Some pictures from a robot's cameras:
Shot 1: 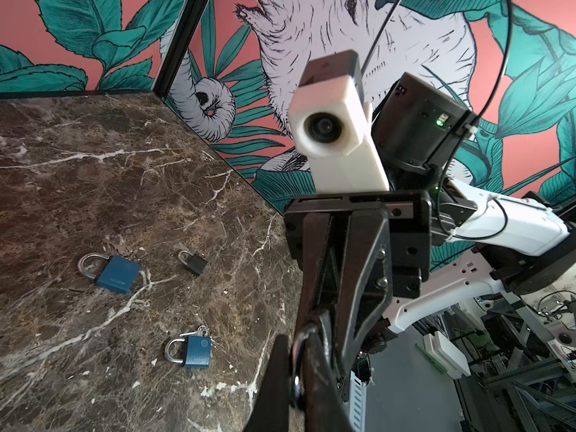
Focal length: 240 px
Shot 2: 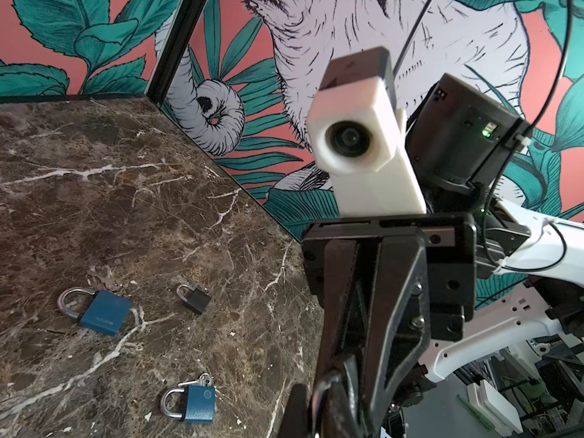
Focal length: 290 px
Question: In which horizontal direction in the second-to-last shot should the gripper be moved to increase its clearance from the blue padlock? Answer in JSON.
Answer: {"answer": "right"}

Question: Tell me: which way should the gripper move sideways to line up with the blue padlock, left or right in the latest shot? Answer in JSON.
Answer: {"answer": "left"}

